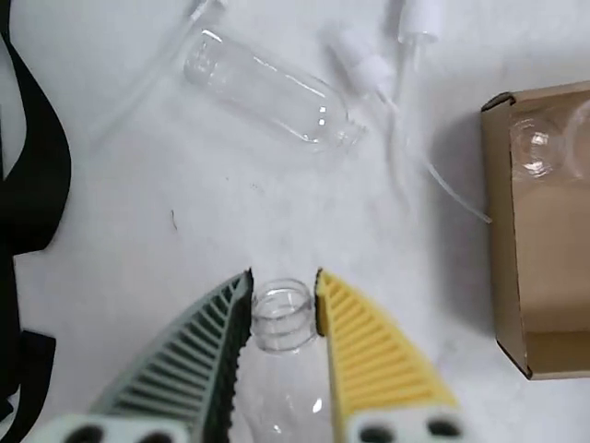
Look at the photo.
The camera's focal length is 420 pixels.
Distance of pixel column 381, row 347 from the lens?

Roughly 10.2 cm.

In this picture, how far from the camera is pixel column 153, row 380?

The depth is 8.9 cm.

I need the actual distance from pixel column 5, row 198 to pixel column 572, row 338, not the on-screen one.

The distance is about 37.4 cm.

